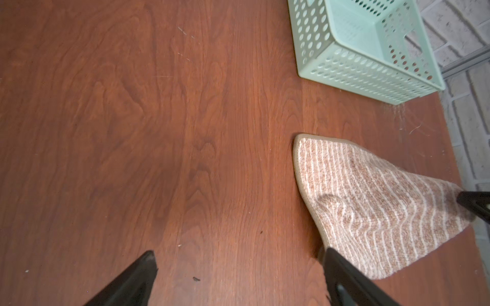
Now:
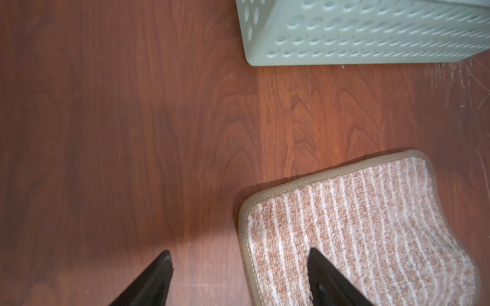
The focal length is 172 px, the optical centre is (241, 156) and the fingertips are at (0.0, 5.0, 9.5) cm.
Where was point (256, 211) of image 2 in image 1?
[302, 140]
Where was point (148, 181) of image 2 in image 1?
[254, 114]
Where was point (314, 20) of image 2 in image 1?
[336, 59]
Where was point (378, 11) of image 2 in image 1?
[366, 64]
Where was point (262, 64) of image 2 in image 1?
[305, 77]
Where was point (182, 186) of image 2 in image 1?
[268, 121]
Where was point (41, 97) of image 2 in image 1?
[216, 63]
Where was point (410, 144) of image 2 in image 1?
[374, 140]
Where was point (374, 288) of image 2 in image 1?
[367, 203]
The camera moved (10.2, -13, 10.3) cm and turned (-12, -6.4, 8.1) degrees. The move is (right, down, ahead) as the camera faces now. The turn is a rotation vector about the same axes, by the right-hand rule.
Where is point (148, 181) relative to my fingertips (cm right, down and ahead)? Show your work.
Match in image 1: (254, 114)
Lens distortion: small
Without the rotation = (254, 114) rotated by (12, 6.4, -8.1) degrees = (266, 69)
Shift in x = 266 - 148 = 118 px
Pixels from centre = 266 - 241 = 25 px
Depth = (focal length * move right - pixels from centre * move ahead) / shift = (172 * 10.2 - 25 * 10.3) / 118 = (1754.4 - 257.5) / 118 = 1496.9 / 118 = 12.7 cm
Right of the camera = (x - centre x) * depth / focal length = (148 - 241) * 12.7 / 172 = -6.9 cm
Down from the camera = (y - centre y) * depth / focal length = (181 - 156) * 12.7 / 172 = 1.8 cm
Offset = (right, down, depth) - fingertips = (-6.9, 1.8, 12.7) - (0.0, 5.0, 9.5) = (-6.9, -3.2, 3.2) cm
Would closing now pinch that exact spot? no
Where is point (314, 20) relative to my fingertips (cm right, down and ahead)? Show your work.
Match in image 1: (336, 59)
Lens distortion: small
Without the rotation = (336, 59) rotated by (12, 6.4, -8.1) degrees = (361, -25)
Shift in x = 361 - 314 = 47 px
Pixels from centre = 361 - 241 = 120 px
Depth = (focal length * move right - pixels from centre * move ahead) / shift = (172 * 10.2 - 120 * 10.3) / 47 = (1754.4 - 1236) / 47 = 518.4 / 47 = 11.0 cm
Right of the camera ~ 4.6 cm
Down from the camera ~ -8.2 cm
Offset = (right, down, depth) - fingertips = (4.6, -8.2, 11.0) - (0.0, 5.0, 9.5) = (4.6, -13.2, 1.5) cm
Would closing now pinch that exact spot? no
